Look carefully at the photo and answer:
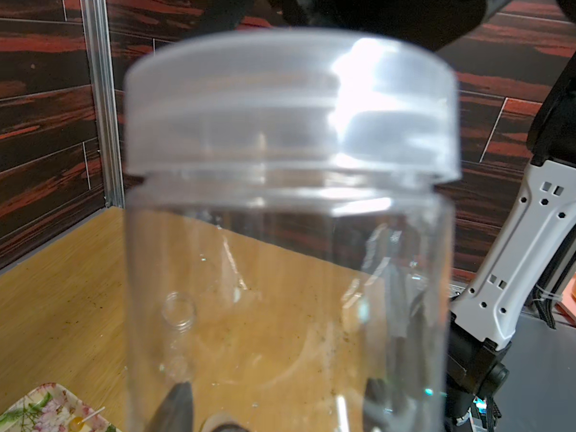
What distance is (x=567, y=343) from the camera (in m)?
0.627

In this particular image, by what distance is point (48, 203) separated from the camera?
0.640 meters

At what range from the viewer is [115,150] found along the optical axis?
2.464 ft

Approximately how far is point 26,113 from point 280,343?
0.705m

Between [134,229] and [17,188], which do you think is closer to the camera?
[134,229]

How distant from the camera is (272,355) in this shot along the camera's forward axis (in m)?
0.064

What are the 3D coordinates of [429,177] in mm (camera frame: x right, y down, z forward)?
(30, -8, 71)

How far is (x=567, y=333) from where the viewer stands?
65.2 cm

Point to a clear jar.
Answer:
(288, 273)

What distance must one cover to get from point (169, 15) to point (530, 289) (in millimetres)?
713

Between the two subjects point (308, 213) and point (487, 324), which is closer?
point (308, 213)

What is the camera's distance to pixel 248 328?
0.064 m

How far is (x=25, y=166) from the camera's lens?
22.49 inches

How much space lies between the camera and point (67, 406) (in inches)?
14.98

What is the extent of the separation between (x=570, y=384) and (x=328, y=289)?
697mm

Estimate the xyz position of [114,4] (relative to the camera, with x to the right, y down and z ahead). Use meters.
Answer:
(-0.351, -0.400, 0.633)

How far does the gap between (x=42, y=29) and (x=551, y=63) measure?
2.867 ft

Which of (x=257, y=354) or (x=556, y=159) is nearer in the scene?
(x=257, y=354)
